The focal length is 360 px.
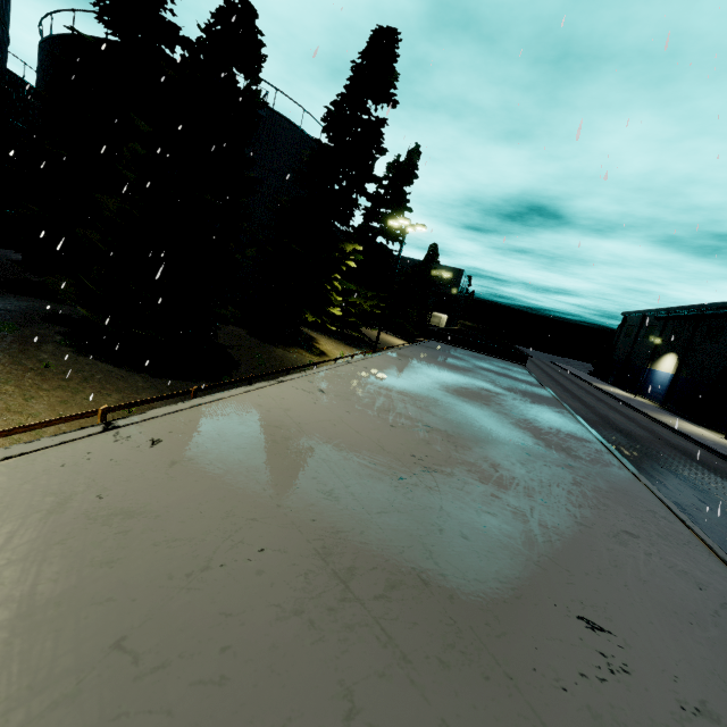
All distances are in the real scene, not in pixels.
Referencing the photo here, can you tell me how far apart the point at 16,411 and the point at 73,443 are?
9.49 meters

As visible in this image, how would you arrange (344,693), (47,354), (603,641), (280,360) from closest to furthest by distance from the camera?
(344,693) → (603,641) → (47,354) → (280,360)

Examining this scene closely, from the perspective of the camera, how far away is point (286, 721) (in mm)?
589

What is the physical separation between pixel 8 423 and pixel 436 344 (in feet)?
30.8

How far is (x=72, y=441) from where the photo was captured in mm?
1188

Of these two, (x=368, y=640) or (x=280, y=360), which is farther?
(x=280, y=360)

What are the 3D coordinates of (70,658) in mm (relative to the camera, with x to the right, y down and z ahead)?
(-483, 487, 600)

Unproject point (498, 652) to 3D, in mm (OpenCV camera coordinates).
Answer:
(302, 649, 816)

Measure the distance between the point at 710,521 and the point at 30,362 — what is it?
23.6 meters

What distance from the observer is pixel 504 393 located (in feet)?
14.1

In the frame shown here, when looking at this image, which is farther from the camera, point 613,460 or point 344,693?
point 613,460

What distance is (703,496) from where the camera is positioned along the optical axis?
1697cm

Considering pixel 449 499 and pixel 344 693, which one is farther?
pixel 449 499

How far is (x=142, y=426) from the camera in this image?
1.40 meters

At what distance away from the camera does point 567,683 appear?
78 centimetres

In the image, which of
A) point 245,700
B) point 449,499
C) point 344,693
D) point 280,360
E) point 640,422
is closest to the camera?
point 245,700

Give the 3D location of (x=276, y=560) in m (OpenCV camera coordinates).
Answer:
(-0.22, 0.50, 0.92)

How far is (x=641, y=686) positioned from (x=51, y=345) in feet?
46.8

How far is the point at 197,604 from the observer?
75cm

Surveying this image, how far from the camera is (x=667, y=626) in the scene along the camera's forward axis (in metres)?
1.04

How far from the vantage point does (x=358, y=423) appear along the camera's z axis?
2043 mm

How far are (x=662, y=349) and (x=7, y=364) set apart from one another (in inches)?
3136

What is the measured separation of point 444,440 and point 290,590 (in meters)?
1.45
